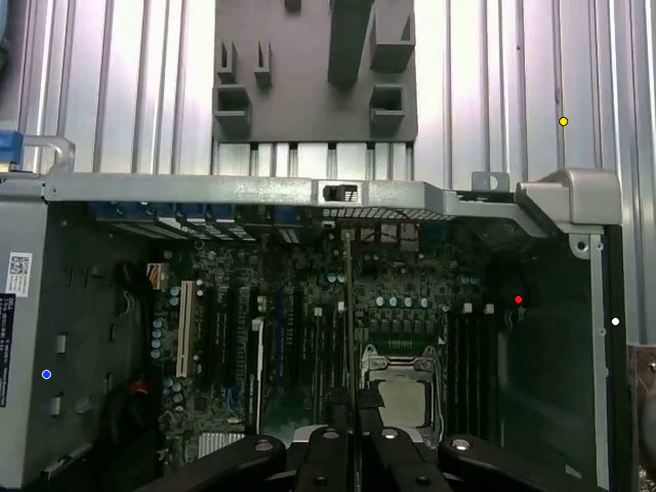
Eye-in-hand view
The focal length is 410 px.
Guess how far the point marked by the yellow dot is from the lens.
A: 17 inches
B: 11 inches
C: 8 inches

A

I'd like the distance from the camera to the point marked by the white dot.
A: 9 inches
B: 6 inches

A

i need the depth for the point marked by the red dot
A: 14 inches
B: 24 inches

A

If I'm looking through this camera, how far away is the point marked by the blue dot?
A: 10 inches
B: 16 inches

A

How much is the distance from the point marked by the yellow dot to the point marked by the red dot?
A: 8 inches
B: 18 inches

A

